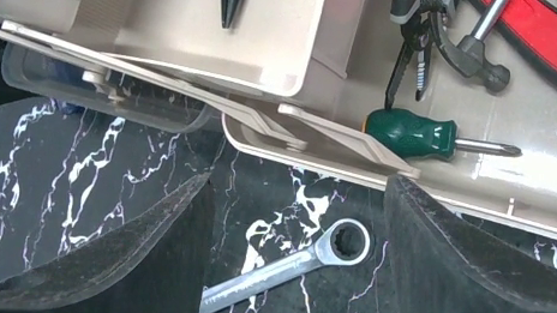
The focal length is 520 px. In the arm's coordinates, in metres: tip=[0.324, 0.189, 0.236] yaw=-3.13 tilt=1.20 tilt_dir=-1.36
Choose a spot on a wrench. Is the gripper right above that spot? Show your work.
Wrench: at (330, 251)
Going straight down, the gripper lands at: (453, 229)
Error right in the image ≈ -0.083 m
Error up in the image ≈ -0.012 m
Image right, in the arm's axes = (cos(yaw), sin(yaw)) = (cos(-3.13), sin(-3.13)) = (-1.000, -0.012)
Image up, in the arm's axes = (-sin(yaw), cos(yaw)) = (0.012, -1.000)
Move = error right × image right + error up × image up = -0.083 × (-1.000, -0.012) + (-0.012) × (0.012, -1.000) = (0.083, 0.013) m
Target = tip + move = (0.324, 0.189) + (0.083, 0.013) = (0.407, 0.202) m
Distance to move = √(0.083² + 0.013²) = 0.084 m
Lined up (within 0.02 m)? 0.084 ≥ 0.02, so no
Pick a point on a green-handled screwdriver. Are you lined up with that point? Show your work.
Green-handled screwdriver: at (414, 136)
Going straight down, the gripper lands at: (453, 229)
Error right in the image ≈ -0.013 m
Error up in the image ≈ 0.057 m
Image right, in the arm's axes = (cos(yaw), sin(yaw)) = (cos(-3.13), sin(-3.13)) = (-1.000, -0.012)
Image up, in the arm's axes = (-sin(yaw), cos(yaw)) = (0.012, -1.000)
Move = error right × image right + error up × image up = -0.013 × (-1.000, -0.012) + 0.057 × (0.012, -1.000) = (0.014, -0.057) m
Target = tip + move = (0.324, 0.189) + (0.014, -0.057) = (0.338, 0.132) m
Distance to move = √(0.014² + (-0.057)²) = 0.059 m
Lined up (within 0.02 m)? 0.059 ≥ 0.02, so no
